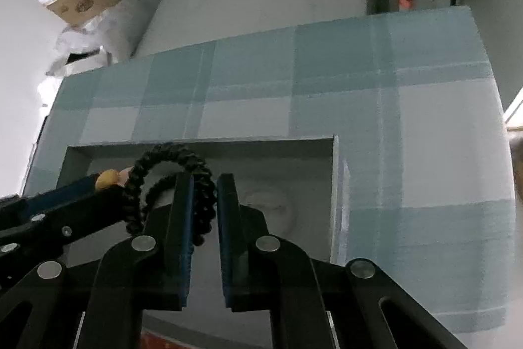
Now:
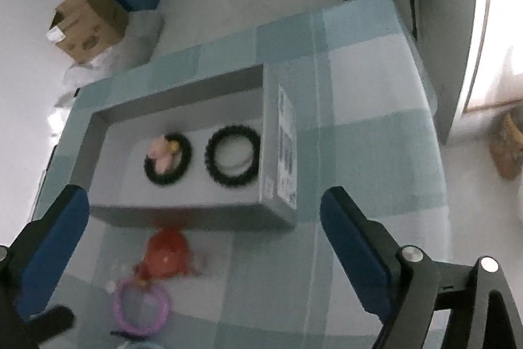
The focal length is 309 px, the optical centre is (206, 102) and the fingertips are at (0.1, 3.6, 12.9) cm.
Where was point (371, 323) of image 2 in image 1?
out of view
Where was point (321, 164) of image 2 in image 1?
[377, 259]
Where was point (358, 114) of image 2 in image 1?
[431, 197]
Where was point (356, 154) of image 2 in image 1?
[422, 252]
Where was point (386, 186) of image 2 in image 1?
[450, 301]
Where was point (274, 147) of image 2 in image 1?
[336, 253]
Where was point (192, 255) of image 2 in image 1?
out of view
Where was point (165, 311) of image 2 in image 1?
out of view
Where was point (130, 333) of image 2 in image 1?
out of view
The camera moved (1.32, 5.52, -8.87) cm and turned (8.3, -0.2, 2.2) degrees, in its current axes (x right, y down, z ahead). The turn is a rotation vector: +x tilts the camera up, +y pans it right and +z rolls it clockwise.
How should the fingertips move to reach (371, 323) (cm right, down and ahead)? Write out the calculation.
Match in image 1: out of view, so can't triangulate
Estimated depth ≈ 12.4 cm
Right of the camera ≈ 9.5 cm
Down from the camera ≈ 12.7 cm
Offset = (right, down, depth) − fingertips = (9.5, 12.7, 12.4) − (0.1, 3.6, 12.9) = (9.4, 9.1, -0.5) cm
If I closed now, would that point be between the fingertips? no
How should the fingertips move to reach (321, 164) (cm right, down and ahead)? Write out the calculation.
Match in image 1: (377, 259)
Lens distortion: too large to triangulate
Estimated depth ≈ 20.4 cm
Right of the camera ≈ 8.2 cm
Down from the camera ≈ 4.3 cm
Offset = (right, down, depth) − fingertips = (8.2, 4.3, 20.4) − (0.1, 3.6, 12.9) = (8.1, 0.7, 7.5) cm
If I closed now, would that point be between the fingertips? no
